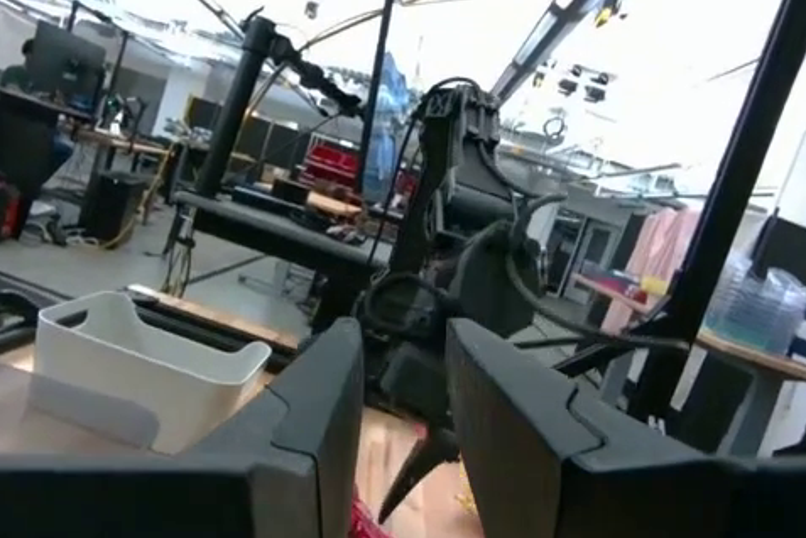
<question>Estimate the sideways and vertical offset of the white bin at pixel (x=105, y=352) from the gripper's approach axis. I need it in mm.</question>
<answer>You'd move 221 mm left and 184 mm down.</answer>
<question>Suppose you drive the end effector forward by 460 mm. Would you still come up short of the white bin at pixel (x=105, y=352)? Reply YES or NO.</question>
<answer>NO</answer>
